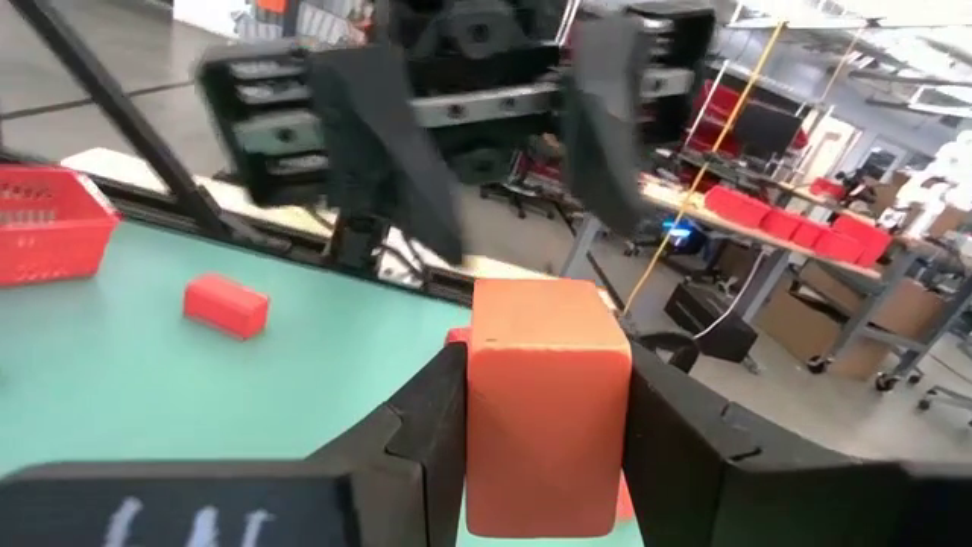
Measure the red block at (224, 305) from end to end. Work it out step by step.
True size ≈ 6.5 cm
Edge pixels: (187, 289), (265, 322)
Size in pixels = √((265 - 187)² + (322 - 289)²) = 85 px
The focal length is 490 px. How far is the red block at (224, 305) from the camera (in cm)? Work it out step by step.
Distance = focal length × true size / size in pixels = 490 × 6.5 / 85 = 37.5 cm
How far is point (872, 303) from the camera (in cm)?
275.2
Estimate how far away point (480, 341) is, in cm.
9.2
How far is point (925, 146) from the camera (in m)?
4.023
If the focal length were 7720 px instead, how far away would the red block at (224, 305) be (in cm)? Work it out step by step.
Distance = focal length × true size / size in pixels = 7720 × 6.5 / 85 = 590.4 cm
